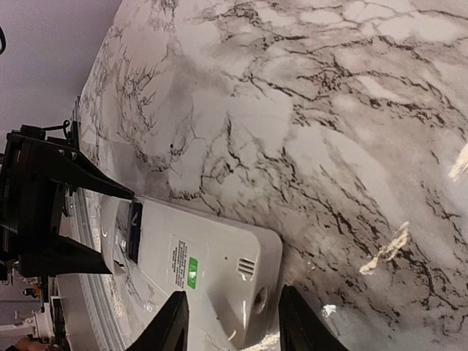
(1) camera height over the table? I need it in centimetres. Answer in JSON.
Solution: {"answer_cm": 9.1}
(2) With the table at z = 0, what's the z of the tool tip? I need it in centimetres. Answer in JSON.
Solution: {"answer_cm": 1.8}
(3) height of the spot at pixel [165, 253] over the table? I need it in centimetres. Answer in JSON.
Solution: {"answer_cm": 1.8}
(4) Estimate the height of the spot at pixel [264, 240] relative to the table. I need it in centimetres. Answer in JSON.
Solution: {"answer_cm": 1.5}
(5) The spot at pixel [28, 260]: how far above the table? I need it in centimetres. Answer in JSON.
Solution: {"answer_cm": 9.2}
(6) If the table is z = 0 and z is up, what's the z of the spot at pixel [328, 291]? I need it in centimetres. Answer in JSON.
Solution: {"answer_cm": 0.0}
